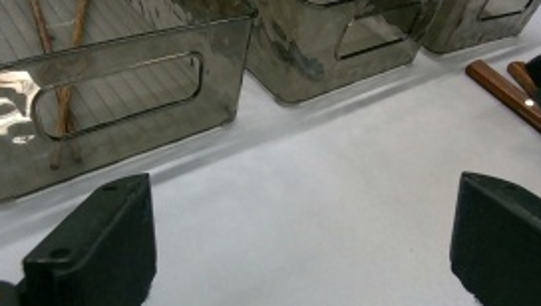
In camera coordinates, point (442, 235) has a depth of 24.5 centimeters.
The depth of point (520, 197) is 8.3 centimeters.
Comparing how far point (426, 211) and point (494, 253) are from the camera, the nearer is point (494, 253).
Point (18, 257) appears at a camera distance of 19.0 centimeters.
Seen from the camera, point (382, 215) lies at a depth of 24.8 centimeters.
